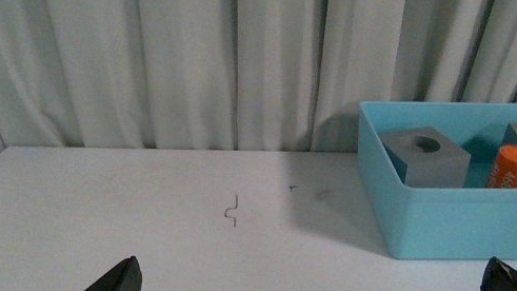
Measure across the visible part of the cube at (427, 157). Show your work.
Physical size ≈ 9.7 cm
Endpoints: (390, 157), (470, 157)
Apparent size = 470 - 390 = 80 px
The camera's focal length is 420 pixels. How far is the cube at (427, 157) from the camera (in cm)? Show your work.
Depth = focal length * physical size / apparent size = 420 * 9.7 / 80 = 50.9 cm
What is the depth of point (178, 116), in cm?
65.3
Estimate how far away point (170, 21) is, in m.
0.564
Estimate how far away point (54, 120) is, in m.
0.671
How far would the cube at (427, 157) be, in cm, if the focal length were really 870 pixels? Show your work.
Depth = focal length * physical size / apparent size = 870 * 9.7 / 80 = 105.5 cm
